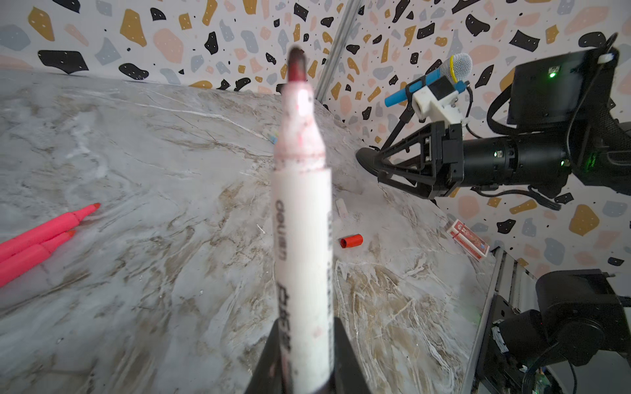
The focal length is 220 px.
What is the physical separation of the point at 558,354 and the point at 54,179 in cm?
64.9

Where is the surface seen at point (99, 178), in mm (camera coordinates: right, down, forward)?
(-263, -30, 273)

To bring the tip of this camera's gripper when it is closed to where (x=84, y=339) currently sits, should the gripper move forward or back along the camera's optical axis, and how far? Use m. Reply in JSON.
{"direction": "forward", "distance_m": 0.083}

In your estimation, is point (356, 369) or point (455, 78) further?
point (455, 78)

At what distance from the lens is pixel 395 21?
614 millimetres

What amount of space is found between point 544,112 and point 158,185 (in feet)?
1.498

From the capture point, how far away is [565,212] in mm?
496

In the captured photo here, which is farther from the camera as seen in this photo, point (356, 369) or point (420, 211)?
point (420, 211)

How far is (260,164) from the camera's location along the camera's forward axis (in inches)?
16.50

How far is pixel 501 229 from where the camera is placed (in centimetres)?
57.9

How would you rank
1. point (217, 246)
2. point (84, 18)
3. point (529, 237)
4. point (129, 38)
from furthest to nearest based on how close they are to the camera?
point (529, 237)
point (129, 38)
point (84, 18)
point (217, 246)

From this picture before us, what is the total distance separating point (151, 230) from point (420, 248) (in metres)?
0.451

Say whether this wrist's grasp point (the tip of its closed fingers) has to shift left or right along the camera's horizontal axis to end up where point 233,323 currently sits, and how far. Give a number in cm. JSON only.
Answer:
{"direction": "left", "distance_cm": 8.1}

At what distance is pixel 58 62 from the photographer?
0.388 m

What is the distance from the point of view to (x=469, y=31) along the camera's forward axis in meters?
0.521

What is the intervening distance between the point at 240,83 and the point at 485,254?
0.740 meters

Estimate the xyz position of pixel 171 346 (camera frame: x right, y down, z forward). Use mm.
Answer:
(-125, 118, 196)

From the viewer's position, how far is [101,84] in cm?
39.0

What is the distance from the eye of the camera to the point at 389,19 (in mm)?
624

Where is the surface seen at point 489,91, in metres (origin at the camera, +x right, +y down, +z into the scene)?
(0.423, -0.252, 0.527)

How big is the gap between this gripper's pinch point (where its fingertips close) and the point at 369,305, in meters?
0.242

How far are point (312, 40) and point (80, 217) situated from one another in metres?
0.703

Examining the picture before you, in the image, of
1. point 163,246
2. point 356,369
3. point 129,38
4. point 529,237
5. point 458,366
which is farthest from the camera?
point 529,237

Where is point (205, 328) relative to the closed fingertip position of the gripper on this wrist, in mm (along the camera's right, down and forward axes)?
(-104, 62, 120)

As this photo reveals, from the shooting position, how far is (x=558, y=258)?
0.521 m

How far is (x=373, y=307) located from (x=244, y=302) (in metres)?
0.175
